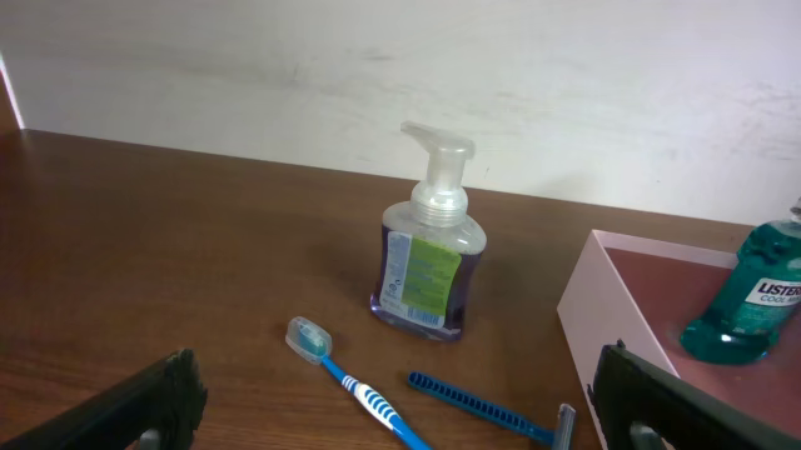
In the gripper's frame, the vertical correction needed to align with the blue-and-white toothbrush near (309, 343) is 0.14 m down.
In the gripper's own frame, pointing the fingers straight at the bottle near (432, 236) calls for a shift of 0.02 m right and 0.06 m down.
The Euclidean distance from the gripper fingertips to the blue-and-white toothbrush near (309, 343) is 0.22 m.
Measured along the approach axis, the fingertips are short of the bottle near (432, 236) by 0.19 m.
